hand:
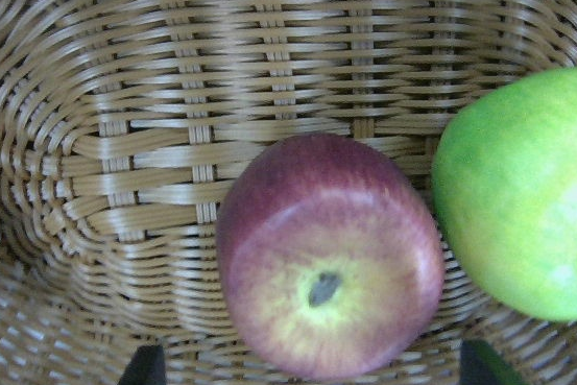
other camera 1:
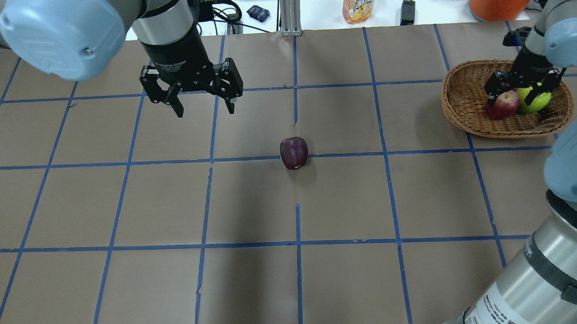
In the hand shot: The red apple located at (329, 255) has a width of 67 mm.
